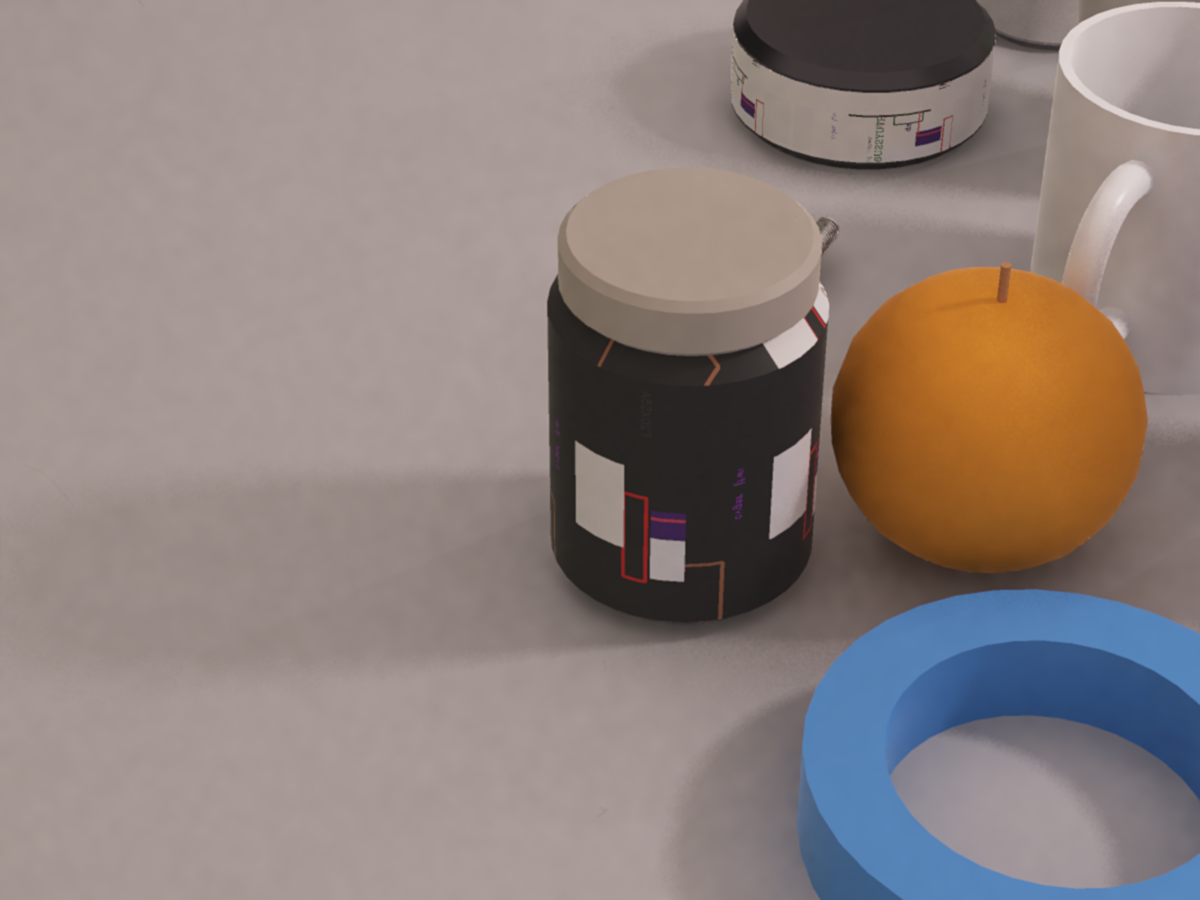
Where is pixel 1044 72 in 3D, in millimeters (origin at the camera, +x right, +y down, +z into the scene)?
(152, -129, 817)

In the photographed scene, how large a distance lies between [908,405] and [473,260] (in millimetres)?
196

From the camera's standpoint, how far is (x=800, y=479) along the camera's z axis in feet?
1.894

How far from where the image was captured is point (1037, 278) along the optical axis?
23.30 inches

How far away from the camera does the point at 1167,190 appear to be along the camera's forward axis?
0.632 metres

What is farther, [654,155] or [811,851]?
[654,155]

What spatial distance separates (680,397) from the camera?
544mm

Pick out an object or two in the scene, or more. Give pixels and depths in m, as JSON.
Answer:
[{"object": "mug", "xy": [1130, 183], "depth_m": 0.621}]

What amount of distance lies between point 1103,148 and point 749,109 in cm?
16.4

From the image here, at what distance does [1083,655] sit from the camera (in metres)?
0.554

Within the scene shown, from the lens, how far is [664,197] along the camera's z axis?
56.8cm

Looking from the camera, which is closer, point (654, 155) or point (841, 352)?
point (841, 352)

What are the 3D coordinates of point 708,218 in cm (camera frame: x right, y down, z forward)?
(2.5, -5.4, 56.1)

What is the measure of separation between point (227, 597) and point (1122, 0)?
0.319 m

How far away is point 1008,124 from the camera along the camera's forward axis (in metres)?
0.789

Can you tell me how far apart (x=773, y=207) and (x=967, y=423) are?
0.068 meters

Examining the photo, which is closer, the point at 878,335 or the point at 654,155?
the point at 878,335

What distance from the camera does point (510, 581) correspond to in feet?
1.992
